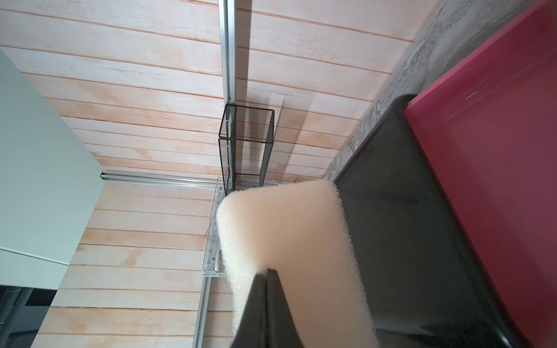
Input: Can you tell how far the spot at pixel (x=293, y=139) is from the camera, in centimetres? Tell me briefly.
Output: Measured from the camera, the spot at pixel (x=293, y=139) is 68.8 cm away.
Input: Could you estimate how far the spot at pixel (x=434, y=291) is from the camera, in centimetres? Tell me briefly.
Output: The camera is separated from the spot at pixel (x=434, y=291) by 13.2 cm.
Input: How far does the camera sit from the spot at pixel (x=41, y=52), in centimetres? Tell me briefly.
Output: The distance from the camera to the spot at pixel (x=41, y=52) is 48.5 cm.
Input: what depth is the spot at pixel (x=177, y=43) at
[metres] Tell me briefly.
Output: The distance between the lens and the spot at pixel (x=177, y=43) is 0.456 m.
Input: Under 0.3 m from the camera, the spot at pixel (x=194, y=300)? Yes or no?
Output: no
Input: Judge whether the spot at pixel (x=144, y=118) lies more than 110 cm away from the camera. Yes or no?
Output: no
